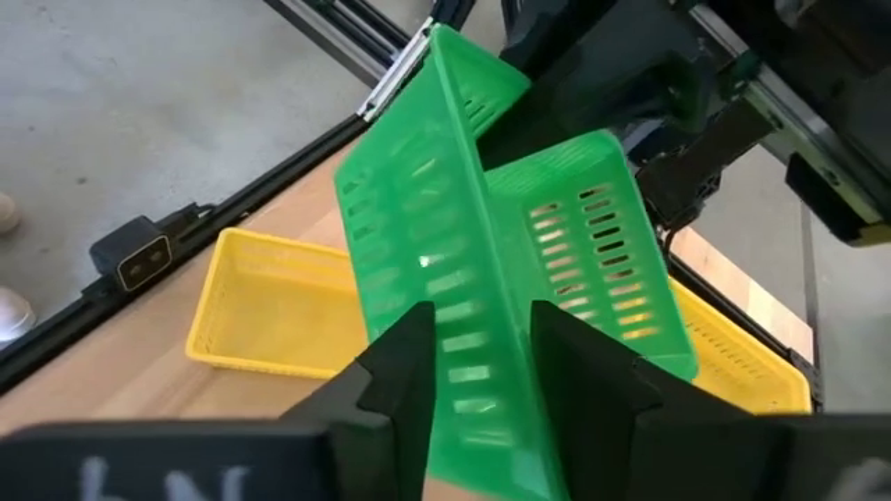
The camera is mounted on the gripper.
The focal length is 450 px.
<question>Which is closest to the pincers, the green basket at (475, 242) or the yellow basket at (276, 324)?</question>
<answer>the green basket</answer>
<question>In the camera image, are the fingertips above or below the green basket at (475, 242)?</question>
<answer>below</answer>
